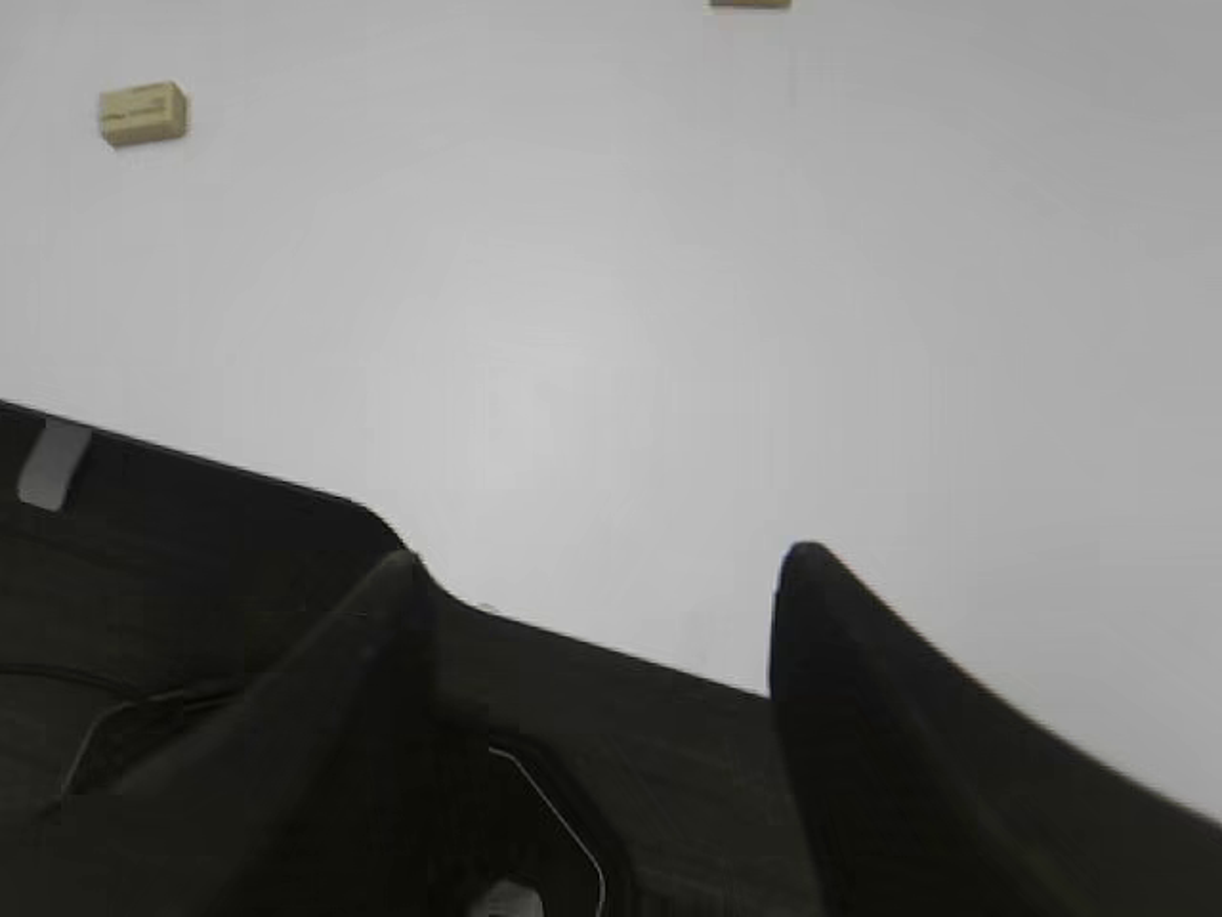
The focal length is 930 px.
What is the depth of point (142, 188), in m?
0.390
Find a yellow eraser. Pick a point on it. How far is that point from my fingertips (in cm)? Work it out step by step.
Where the fingertips would meet: pixel (605, 619), depth ≈ 12.1 cm
Yellow eraser: pixel (142, 113), depth ≈ 39.0 cm
Ahead = object depth - fingertip depth = 39.0 - 12.1 = 26.9 cm
Right of the fingertips ≈ -19.4 cm
Down from the fingertips ≈ -15.3 cm
Total distance = sqrt(ahead^2 + right^2 + down^2) = sqrt(26.9^2 + (-19.4)^2 + (-15.3)^2) = 36.5 cm
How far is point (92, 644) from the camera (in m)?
1.007
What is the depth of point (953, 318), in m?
0.341
